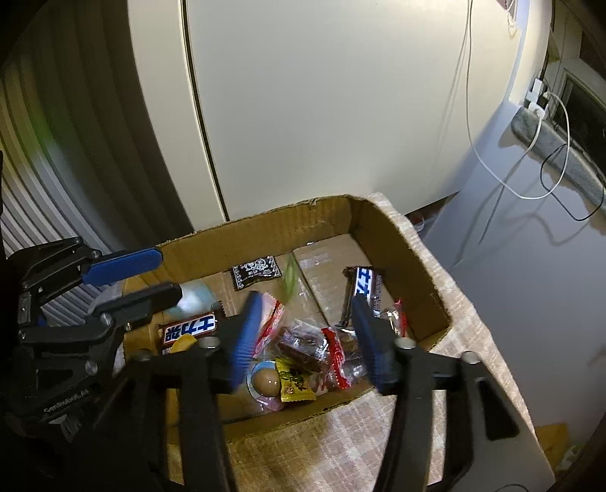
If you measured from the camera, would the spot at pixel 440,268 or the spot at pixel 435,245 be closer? spot at pixel 440,268
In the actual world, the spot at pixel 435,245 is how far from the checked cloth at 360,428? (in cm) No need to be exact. 73
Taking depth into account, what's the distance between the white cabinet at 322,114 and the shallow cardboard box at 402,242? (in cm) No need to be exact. 15
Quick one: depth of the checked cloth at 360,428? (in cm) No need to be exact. 15
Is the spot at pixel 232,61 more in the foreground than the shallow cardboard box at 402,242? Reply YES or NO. YES.
